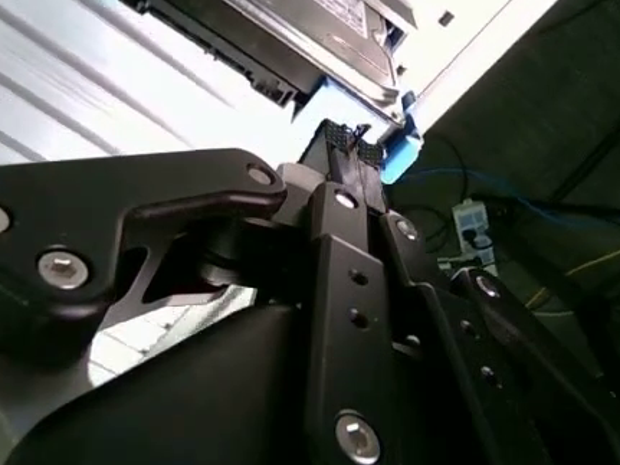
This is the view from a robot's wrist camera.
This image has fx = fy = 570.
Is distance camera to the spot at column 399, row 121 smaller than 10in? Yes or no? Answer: yes
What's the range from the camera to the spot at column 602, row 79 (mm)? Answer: The distance from the camera to the spot at column 602, row 79 is 1135mm.
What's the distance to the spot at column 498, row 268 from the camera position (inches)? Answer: The spot at column 498, row 268 has a depth from the camera of 55.5in.
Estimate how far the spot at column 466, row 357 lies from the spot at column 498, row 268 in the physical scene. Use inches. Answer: The vector from the spot at column 498, row 268 to the spot at column 466, row 357 has a length of 55.0in.
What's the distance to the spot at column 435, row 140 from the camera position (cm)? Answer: Relative to the camera, the spot at column 435, row 140 sits at a depth of 124.7cm.
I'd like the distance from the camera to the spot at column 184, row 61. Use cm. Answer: The spot at column 184, row 61 has a depth from the camera of 33.4cm.
